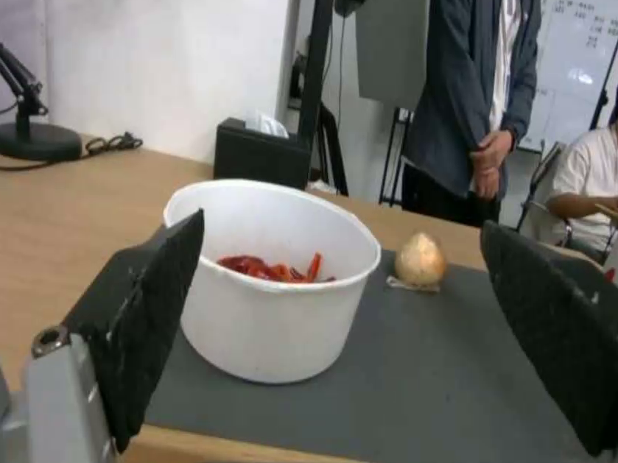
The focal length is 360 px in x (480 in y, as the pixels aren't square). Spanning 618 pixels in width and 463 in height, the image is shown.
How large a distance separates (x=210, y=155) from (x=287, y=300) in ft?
2.157

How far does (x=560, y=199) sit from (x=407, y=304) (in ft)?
6.067

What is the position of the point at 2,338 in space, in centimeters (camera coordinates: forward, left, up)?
(31.9, 27.2, -7.1)

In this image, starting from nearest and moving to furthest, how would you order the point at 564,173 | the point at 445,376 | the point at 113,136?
the point at 445,376 < the point at 113,136 < the point at 564,173

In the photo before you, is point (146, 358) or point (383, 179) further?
point (383, 179)

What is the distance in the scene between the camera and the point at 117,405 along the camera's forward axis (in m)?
0.083

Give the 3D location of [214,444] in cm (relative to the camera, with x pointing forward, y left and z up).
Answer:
(28.1, 7.4, -12.6)

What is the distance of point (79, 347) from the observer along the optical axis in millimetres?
78

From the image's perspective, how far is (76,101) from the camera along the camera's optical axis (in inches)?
33.29

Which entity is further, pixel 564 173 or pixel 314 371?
pixel 564 173

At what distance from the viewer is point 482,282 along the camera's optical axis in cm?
64.0

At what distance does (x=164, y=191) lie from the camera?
2.217 ft

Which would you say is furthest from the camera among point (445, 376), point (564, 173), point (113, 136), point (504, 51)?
point (564, 173)

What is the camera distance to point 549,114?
2.859 meters

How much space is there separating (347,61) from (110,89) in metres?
2.307

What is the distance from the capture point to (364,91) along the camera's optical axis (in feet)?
6.956

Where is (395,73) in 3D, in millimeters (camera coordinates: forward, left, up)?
(1904, -462, 628)

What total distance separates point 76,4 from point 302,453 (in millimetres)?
882

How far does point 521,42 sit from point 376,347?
1.223 metres

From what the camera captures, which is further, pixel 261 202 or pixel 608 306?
pixel 261 202

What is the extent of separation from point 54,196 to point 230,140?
318mm

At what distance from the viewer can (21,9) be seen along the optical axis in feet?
2.499

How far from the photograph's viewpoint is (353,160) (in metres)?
3.091
